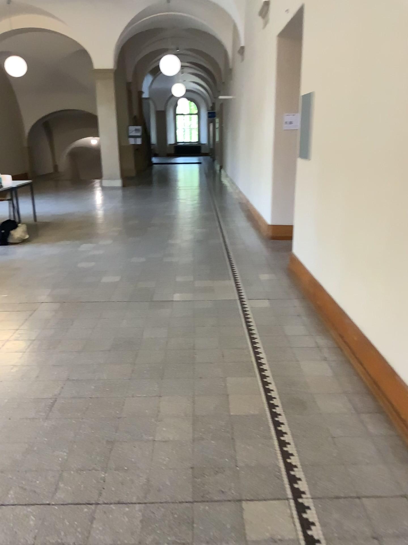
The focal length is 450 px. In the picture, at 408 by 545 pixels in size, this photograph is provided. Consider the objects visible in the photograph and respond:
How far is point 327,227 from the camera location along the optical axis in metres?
3.60

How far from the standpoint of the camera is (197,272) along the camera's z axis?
16.3 ft

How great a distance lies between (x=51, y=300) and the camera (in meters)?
4.24

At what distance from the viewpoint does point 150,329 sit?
11.7 ft

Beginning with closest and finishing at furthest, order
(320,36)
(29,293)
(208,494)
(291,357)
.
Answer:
(208,494), (291,357), (320,36), (29,293)

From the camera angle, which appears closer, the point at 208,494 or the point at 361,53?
the point at 208,494

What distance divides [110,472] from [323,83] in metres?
3.25

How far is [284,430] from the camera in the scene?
92.1 inches

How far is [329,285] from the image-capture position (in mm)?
3600

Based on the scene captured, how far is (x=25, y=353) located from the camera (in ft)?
10.5

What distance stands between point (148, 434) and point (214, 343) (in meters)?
1.13

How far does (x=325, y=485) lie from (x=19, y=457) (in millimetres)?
1420

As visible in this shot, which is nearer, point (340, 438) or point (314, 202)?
point (340, 438)

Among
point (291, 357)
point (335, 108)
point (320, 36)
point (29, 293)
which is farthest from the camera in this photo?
point (29, 293)

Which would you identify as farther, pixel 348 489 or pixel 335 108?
pixel 335 108

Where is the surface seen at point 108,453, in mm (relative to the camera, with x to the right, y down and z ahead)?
(-457, 901, 2186)

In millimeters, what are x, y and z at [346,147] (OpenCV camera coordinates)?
(988, -824, 3125)

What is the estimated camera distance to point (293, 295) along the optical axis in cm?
432

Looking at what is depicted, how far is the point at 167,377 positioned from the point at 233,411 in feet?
1.81

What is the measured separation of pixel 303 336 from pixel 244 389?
36.4 inches

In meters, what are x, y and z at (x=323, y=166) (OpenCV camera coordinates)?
(0.99, -0.82, 3.72)

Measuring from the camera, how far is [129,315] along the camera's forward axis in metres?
3.87

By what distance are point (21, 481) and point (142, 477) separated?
0.54m
